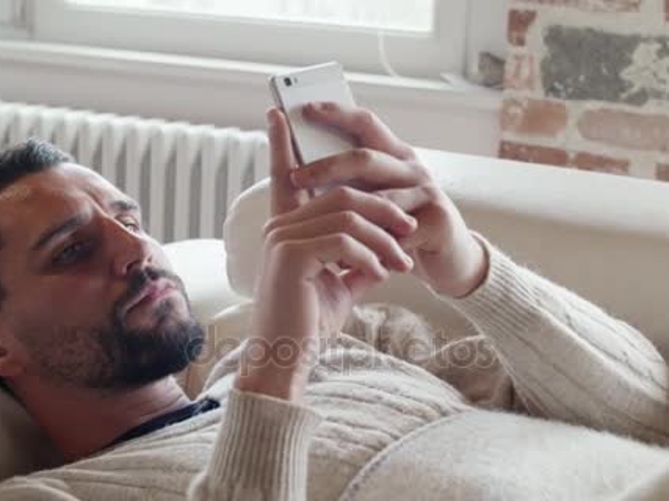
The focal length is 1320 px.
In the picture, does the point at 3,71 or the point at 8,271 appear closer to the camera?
the point at 8,271

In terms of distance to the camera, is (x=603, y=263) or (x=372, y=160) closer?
(x=372, y=160)

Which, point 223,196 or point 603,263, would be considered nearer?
point 603,263

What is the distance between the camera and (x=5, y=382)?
1.46 metres

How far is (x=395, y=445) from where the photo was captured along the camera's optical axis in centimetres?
127

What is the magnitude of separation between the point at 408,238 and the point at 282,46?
1418mm

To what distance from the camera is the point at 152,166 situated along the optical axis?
2503 millimetres

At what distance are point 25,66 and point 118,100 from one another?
0.70 feet

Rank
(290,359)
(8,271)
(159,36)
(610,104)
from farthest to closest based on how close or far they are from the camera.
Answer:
(159,36)
(610,104)
(8,271)
(290,359)

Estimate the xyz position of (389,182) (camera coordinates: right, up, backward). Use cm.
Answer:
(5, 6, -122)

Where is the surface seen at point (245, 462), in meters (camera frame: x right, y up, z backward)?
(-0.08, -0.18, -1.13)

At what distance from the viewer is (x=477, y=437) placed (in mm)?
1273

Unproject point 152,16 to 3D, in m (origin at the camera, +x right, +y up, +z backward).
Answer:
(-0.37, 0.47, -2.68)

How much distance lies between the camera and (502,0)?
242 centimetres

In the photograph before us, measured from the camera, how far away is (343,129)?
1205 mm

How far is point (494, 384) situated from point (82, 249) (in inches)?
18.8

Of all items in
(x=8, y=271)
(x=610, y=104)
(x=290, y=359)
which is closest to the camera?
(x=290, y=359)

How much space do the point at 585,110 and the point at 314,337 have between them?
116cm

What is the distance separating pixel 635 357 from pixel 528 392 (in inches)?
4.6

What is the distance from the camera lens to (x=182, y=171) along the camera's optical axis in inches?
98.0

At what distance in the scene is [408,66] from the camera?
2529 mm

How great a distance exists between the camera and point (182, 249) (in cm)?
178

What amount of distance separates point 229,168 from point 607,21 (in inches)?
28.8
